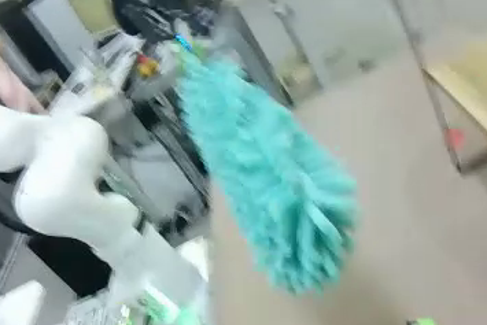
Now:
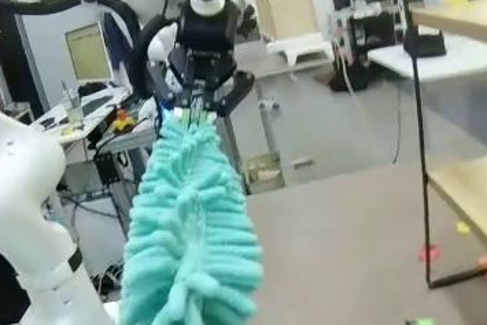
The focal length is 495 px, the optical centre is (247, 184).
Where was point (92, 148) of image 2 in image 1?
[128, 98]
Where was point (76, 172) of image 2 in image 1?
[120, 127]
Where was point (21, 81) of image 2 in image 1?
[38, 49]
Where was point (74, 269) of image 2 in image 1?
[142, 232]
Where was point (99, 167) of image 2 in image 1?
[139, 117]
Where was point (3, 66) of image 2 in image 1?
[17, 43]
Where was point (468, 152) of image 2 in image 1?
out of view
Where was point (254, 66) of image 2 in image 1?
out of view
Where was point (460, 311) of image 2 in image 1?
out of view
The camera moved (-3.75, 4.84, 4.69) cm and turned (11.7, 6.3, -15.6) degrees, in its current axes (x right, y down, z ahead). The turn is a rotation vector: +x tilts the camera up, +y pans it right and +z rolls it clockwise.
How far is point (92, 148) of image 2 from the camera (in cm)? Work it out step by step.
Same point in image 1: (128, 98)
Lens distortion: too large to triangulate
Depth ≈ 217.8 cm
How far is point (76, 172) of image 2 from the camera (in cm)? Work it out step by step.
Same point in image 1: (120, 127)
Lens distortion: too large to triangulate
Depth ≈ 223.2 cm
